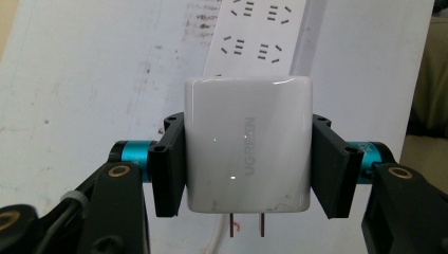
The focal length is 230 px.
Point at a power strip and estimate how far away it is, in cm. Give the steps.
Location: (257, 29)
Edges: (212, 38), (297, 38)
Apparent size = 297 - 212 = 85 px
True size ~ 8.7 cm
Depth = focal length * true size / apparent size = 230 * 8.7 / 85 = 23.5 cm
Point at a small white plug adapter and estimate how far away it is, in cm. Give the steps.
Location: (249, 114)
Edges: (186, 145), (310, 144)
Apparent size = sqrt((310 - 186)**2 + (145 - 144)**2) = 124 px
True size ~ 4.0 cm
Depth = focal length * true size / apparent size = 230 * 4.0 / 124 = 7.4 cm
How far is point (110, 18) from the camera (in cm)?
29.1
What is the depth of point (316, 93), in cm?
25.2
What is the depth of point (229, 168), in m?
0.07
